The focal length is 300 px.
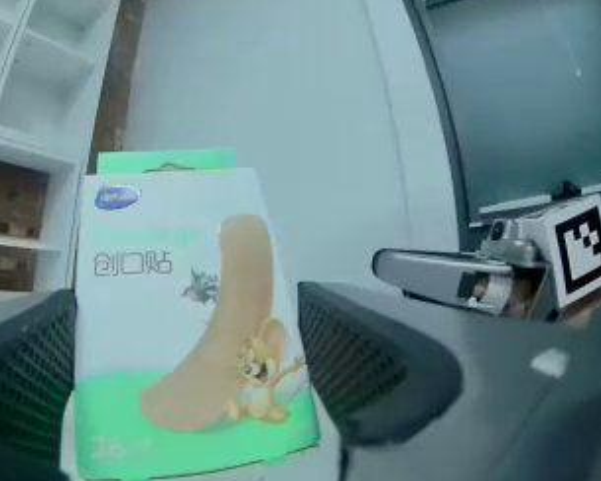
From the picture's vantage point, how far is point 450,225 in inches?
24.54

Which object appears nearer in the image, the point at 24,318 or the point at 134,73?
the point at 24,318

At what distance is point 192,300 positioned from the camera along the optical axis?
9.2 centimetres

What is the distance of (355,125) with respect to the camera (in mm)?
716

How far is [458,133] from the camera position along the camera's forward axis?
86.3 centimetres

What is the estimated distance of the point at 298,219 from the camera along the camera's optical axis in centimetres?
76.6

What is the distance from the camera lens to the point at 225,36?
2.845 ft

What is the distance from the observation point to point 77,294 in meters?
0.079

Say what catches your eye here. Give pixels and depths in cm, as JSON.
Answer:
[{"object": "box", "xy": [184, 280], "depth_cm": 9.3}]

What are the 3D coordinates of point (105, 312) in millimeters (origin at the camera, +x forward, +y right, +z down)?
(82, -57, 26)

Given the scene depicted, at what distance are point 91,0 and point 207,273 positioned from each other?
117.3cm

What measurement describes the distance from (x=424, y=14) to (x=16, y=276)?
1632 mm

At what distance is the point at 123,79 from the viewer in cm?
102.3

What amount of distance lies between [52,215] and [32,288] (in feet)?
1.056

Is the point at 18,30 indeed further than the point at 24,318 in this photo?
Yes

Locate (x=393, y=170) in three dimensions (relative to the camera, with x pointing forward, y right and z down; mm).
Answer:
(685, 209, -145)

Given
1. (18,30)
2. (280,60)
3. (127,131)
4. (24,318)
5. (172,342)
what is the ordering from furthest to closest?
(127,131) → (280,60) → (18,30) → (172,342) → (24,318)

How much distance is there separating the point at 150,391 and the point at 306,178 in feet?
2.334
